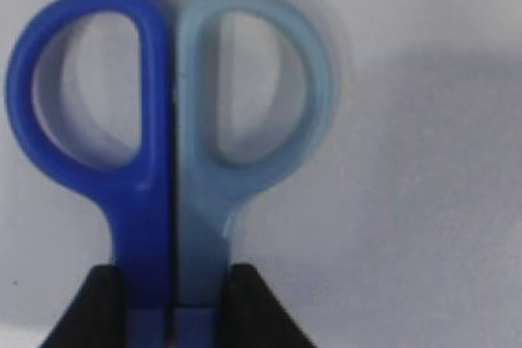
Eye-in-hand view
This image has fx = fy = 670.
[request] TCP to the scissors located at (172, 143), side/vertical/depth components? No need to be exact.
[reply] Right: 0 cm, up: 3 cm and forward: 0 cm.
